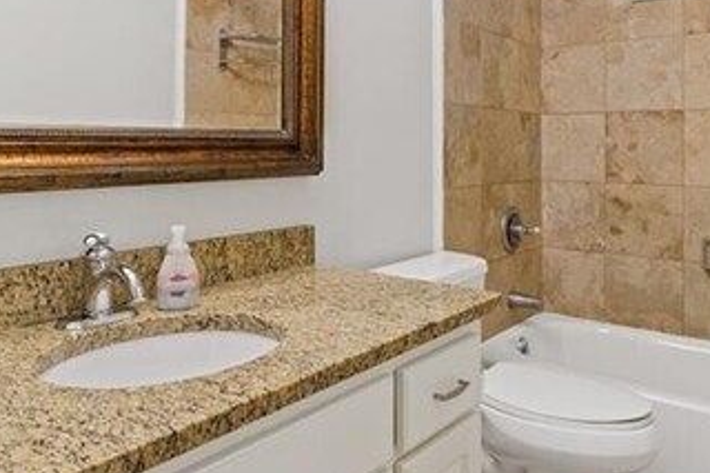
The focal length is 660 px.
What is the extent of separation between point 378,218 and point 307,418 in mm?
1054

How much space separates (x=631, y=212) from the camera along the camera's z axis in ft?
8.96

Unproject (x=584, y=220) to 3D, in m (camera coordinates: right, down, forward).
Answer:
(0.98, -0.08, 2.85)

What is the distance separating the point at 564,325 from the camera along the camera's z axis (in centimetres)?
278

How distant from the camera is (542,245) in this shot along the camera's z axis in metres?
2.93

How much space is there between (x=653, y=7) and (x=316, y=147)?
5.66ft

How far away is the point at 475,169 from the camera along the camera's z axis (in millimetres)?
2406

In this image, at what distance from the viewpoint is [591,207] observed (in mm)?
2823

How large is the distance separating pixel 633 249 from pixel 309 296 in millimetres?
1846

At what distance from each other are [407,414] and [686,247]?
1.91 m

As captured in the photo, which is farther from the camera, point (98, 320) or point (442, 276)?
point (442, 276)

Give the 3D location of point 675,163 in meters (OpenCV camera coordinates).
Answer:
(1.26, -0.30, 2.60)

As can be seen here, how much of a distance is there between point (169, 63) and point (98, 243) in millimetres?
414

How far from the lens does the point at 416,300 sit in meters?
1.32

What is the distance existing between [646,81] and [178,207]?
2058 millimetres

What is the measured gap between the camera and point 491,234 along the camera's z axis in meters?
2.52

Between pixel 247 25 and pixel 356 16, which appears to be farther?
pixel 356 16

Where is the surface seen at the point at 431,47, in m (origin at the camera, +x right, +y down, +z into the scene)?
(0.25, -0.62, 2.11)

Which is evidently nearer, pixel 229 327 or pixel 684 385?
pixel 229 327

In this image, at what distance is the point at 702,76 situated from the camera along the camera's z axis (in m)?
2.50

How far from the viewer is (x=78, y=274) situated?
1208 mm

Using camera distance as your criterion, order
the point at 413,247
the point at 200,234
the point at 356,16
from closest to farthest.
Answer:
the point at 200,234 < the point at 356,16 < the point at 413,247

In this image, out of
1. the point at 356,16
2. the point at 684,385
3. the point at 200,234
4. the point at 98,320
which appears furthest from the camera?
the point at 684,385
